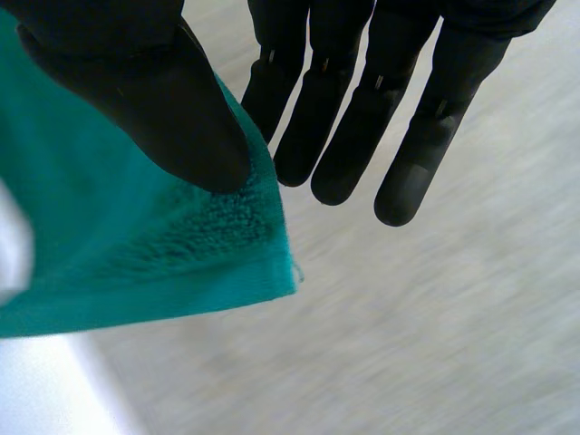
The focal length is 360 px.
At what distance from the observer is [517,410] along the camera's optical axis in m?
0.536

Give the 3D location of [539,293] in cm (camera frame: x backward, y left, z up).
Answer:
(-55.7, -39.8, -12.4)

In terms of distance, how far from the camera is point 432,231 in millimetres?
561

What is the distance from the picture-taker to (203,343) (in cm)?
53.2

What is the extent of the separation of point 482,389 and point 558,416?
0.121m

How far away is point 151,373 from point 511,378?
544 mm

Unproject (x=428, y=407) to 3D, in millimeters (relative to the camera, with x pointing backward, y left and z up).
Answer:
(-532, -213, -290)

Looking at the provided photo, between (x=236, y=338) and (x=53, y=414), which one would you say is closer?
(x=53, y=414)

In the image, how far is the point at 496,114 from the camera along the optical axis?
0.585 meters

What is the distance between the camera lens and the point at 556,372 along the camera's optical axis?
544 mm

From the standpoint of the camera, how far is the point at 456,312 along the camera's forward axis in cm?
54.9

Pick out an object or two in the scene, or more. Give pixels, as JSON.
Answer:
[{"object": "towel", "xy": [137, 246]}]

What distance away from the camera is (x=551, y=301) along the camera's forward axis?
21.88 inches

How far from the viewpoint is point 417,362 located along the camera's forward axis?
0.539 m

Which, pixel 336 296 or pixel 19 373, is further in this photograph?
pixel 336 296

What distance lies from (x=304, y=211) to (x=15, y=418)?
420 mm

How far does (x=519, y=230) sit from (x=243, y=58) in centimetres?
52.5
